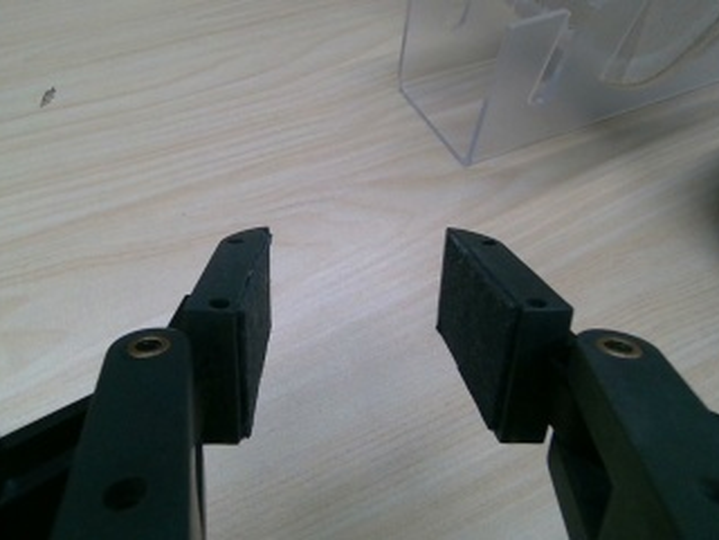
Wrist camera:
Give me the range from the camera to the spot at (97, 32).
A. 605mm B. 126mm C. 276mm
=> C
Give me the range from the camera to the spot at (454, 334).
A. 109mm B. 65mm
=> A
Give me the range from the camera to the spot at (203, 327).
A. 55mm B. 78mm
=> B
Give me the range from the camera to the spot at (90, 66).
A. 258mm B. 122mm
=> A
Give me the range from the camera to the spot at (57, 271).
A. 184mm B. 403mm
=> A
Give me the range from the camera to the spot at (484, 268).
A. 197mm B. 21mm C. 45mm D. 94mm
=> D
